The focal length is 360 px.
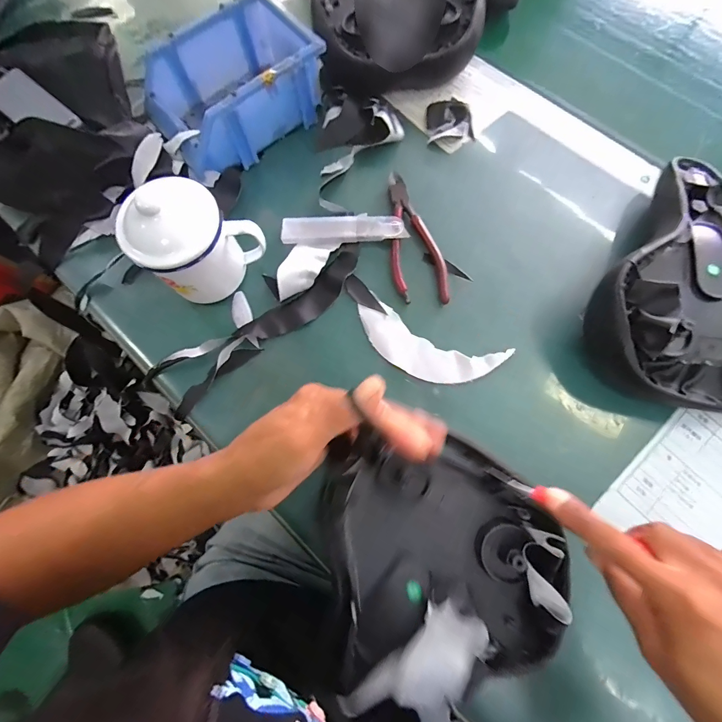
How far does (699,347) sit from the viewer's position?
1.010 ft

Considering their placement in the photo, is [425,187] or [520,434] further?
[425,187]

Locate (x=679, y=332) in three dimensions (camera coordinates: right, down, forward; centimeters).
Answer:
(25.4, -2.3, 29.1)

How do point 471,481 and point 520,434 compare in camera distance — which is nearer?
point 471,481

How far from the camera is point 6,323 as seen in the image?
2.388 ft

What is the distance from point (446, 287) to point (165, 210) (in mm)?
255

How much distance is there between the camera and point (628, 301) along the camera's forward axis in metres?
0.30

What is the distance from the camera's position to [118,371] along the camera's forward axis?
72.7 cm

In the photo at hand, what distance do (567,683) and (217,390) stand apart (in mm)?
462

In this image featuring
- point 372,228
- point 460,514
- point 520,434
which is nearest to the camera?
point 460,514

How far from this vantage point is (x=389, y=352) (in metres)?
0.36

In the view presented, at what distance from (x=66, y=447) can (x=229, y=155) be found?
680 mm

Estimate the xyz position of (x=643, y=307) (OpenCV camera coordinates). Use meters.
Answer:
(0.229, -0.043, 0.296)

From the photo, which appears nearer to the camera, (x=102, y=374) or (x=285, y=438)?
(x=285, y=438)

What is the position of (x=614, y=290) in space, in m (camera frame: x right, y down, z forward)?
(0.209, -0.058, 0.301)

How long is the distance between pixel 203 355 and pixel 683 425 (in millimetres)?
454

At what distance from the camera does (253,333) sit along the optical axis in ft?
1.19

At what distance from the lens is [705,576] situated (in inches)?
7.34

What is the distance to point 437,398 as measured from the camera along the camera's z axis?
345 mm

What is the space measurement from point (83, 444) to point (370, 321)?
0.71m

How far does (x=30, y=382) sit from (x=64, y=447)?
0.15 metres

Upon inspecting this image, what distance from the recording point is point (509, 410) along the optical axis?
1.103 ft

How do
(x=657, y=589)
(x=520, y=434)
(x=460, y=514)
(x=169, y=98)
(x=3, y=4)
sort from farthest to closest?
(x=3, y=4) > (x=169, y=98) > (x=520, y=434) > (x=460, y=514) > (x=657, y=589)
